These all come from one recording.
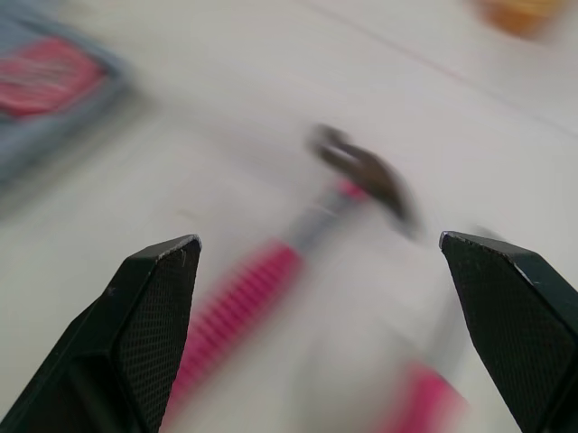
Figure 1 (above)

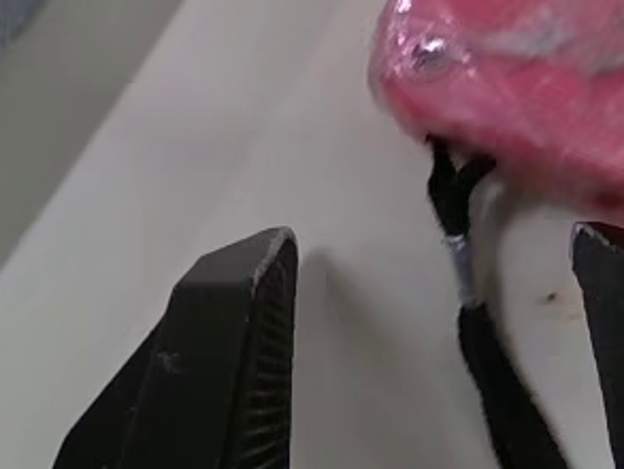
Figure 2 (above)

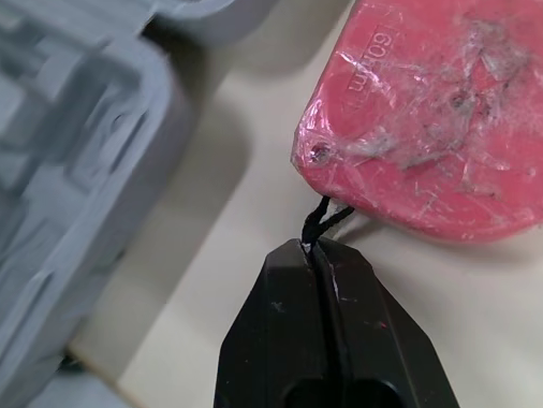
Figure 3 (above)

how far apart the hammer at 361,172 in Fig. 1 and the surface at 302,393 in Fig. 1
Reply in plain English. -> That's roughly 0.123 metres.
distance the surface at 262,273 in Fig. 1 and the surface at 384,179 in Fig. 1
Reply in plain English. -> Estimated: 0.093 metres.
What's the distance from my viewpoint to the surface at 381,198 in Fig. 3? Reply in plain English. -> I'd estimate 0.085 metres.
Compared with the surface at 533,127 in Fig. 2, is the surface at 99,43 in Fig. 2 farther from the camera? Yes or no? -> yes
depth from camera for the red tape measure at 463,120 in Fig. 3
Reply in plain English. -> Somewhere near 0.084 metres.
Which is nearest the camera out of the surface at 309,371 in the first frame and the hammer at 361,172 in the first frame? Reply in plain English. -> The surface at 309,371 in the first frame.
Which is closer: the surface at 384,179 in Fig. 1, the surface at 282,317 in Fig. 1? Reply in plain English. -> The surface at 282,317 in Fig. 1.
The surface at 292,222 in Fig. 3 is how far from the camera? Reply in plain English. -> About 0.105 metres.
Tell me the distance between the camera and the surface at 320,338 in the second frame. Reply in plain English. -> Looks like 0.107 metres.
